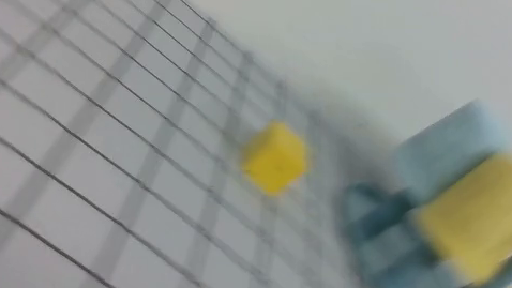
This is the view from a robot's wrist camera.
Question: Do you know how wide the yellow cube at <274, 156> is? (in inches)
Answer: 2 in

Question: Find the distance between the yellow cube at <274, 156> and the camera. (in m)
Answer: 0.49 m

